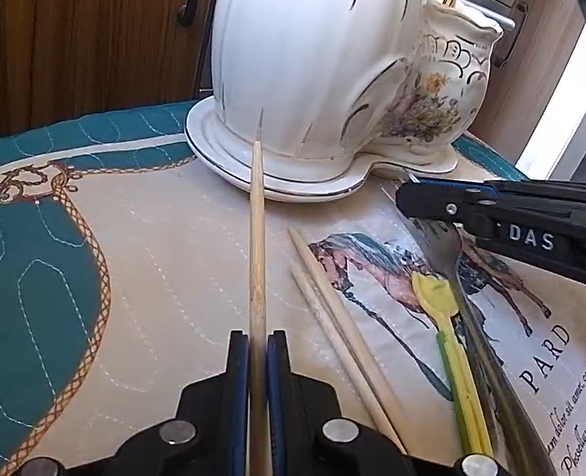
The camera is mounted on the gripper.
From the look of it, the surface at (572, 299) is 0.244m from the camera.
A straight line from the wooden chopstick located at (257, 228) to the surface at (302, 0) would be 0.087m long.
Subtracting the depth of the white two-pot ceramic holder located at (317, 42) from that of the yellow plastic utensil located at (452, 343) gives 0.025m.
From the camera's viewpoint, the farther of the surface at (130, 357) and the surface at (581, 19) is the surface at (581, 19).
The 3D distance between the yellow plastic utensil located at (452, 343) and the white two-pot ceramic holder located at (317, 42) comes to 0.137m.
From the look of it, the wooden chopstick located at (257, 228) is 0.157m from the camera.
The segment joining the surface at (130, 357) and the surface at (572, 299) has a length of 0.259m.
The photo places the surface at (302, 0) at a depth of 0.148m.
